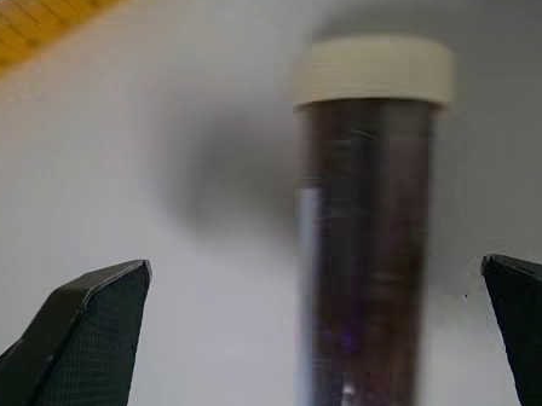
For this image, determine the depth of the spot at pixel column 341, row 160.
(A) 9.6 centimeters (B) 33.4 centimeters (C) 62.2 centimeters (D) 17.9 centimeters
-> (A)
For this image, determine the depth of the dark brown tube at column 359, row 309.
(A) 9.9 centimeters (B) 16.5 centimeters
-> (A)
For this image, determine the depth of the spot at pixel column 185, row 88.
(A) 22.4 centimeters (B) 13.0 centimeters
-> (B)
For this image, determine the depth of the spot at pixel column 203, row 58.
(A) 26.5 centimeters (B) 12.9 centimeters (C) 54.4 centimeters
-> (B)
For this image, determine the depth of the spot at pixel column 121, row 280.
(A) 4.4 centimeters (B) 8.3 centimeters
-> (B)
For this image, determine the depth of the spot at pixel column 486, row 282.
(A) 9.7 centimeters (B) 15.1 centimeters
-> (A)
